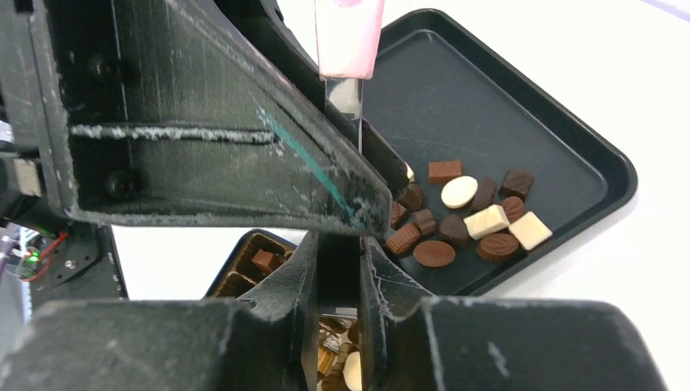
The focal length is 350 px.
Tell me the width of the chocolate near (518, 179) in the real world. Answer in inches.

Somewhere near 1.0in.

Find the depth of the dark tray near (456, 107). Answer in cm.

It's about 41.4cm away.

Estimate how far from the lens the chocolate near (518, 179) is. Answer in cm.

Close to 34.1cm.

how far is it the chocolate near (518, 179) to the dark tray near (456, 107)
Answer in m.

roughly 0.120m

